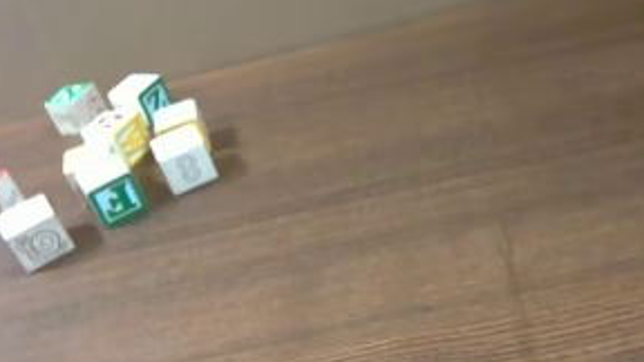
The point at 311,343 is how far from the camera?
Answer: 0.340 m
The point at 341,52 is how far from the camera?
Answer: 0.591 m
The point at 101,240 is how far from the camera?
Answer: 0.464 m
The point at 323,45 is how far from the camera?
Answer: 0.613 m
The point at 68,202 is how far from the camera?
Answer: 0.512 m
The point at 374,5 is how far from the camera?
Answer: 0.609 m
